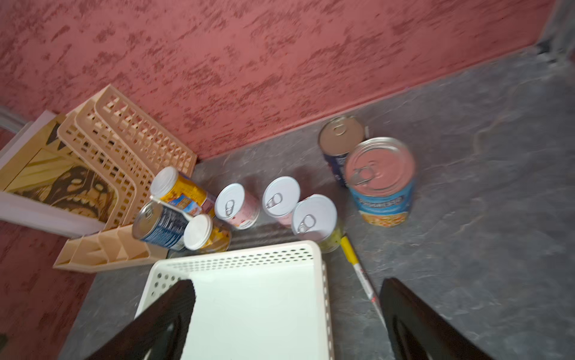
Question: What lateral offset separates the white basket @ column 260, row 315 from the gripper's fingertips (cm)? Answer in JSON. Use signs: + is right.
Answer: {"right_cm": -4.1}

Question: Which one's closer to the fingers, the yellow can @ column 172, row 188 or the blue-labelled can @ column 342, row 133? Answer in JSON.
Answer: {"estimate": "blue-labelled can"}

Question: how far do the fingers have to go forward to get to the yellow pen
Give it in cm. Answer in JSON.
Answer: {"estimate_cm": 18.6}

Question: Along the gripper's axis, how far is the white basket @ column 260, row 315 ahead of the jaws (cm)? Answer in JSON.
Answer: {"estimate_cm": 14.5}

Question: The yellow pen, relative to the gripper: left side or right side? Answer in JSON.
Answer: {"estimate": "right"}

